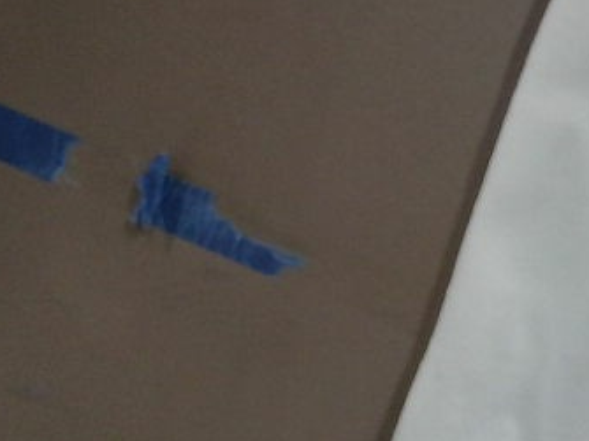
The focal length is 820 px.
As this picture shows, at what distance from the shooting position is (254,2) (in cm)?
15.5

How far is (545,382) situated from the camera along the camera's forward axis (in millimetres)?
150

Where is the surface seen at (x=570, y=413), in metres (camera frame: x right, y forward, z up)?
(0.051, 0.150, -0.036)

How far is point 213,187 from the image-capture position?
15.8cm

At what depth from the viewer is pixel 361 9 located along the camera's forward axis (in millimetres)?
152

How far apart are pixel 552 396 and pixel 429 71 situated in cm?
6.5

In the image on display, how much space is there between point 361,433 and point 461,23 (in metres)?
0.079

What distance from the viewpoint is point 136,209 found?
0.526 ft

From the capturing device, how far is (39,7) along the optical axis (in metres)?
0.161

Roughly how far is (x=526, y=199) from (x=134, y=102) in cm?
7.7

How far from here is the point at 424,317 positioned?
15.3 cm

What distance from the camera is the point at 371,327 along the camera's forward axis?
15.5cm

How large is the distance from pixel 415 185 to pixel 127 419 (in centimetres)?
7.2

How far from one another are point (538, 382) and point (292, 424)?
4.7 cm

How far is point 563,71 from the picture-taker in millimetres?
147

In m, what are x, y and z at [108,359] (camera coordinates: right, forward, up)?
(-0.036, 0.163, -0.027)

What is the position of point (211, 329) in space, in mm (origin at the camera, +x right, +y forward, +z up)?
(-16, 160, -21)

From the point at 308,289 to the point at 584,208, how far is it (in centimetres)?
5.4
